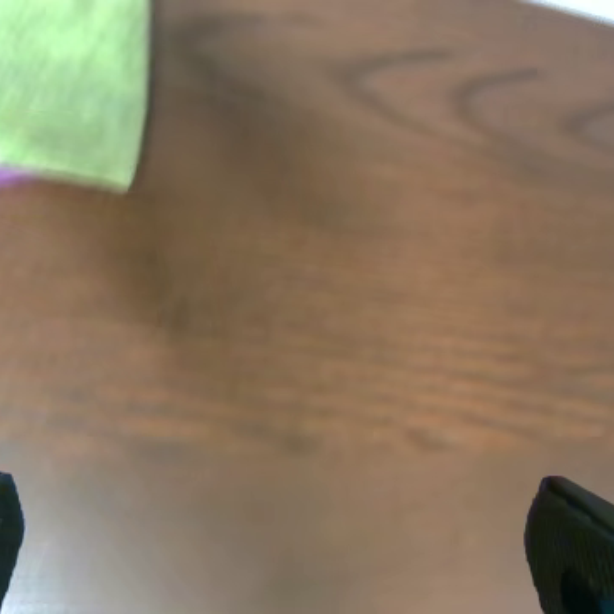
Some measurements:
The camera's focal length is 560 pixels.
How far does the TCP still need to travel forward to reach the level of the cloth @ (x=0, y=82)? around 19.6 cm
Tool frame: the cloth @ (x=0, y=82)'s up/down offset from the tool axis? up: 5.4 cm
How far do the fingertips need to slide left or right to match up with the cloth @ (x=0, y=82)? left: 12.0 cm
